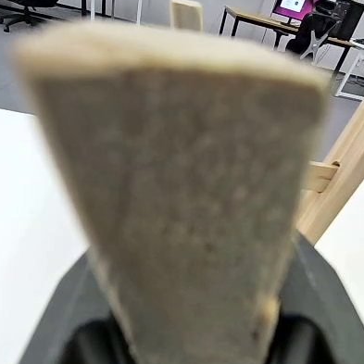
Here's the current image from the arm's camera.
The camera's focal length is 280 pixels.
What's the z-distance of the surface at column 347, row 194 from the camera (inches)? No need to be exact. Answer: About 9 inches from the camera.
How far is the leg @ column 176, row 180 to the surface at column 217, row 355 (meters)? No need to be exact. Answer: Straight line: 0.04 meters.
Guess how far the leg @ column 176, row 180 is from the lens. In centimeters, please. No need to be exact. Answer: It's 4 centimeters away.
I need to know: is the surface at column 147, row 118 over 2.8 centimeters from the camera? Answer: yes
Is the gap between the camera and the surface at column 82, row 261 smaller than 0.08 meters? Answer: yes
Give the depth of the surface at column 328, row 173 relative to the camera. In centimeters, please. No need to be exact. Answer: That's 22 centimeters.
